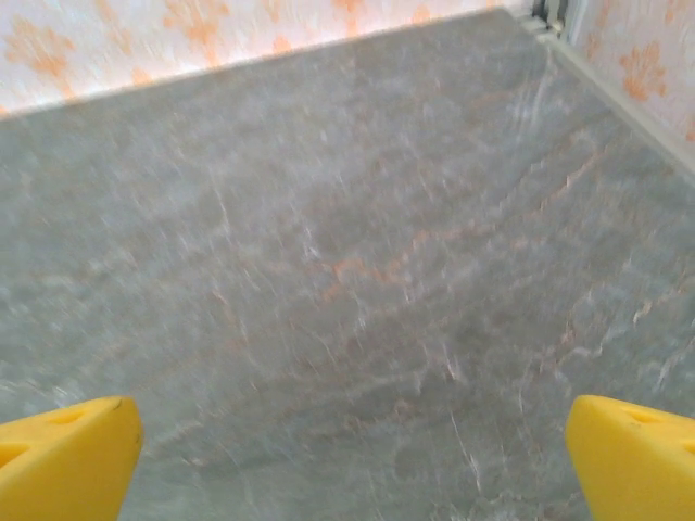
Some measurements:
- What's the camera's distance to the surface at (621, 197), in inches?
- 9.6 in
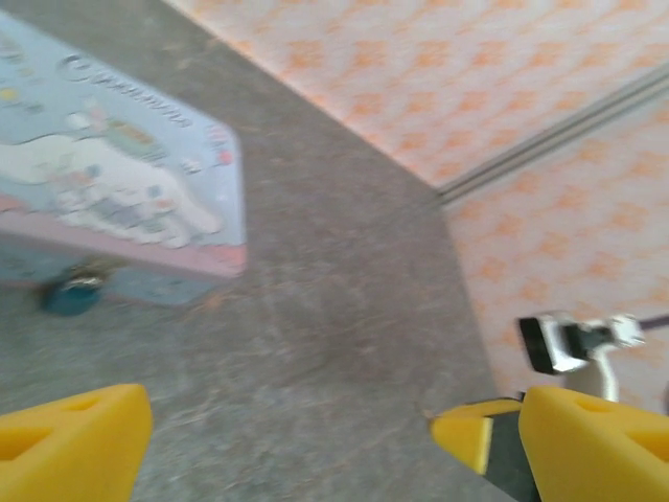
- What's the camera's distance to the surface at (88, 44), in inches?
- 13.7 in
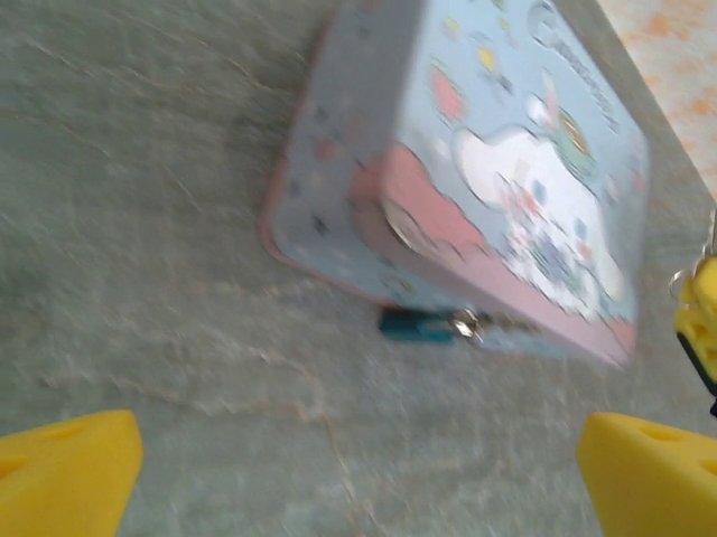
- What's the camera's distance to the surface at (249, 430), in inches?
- 6.5 in
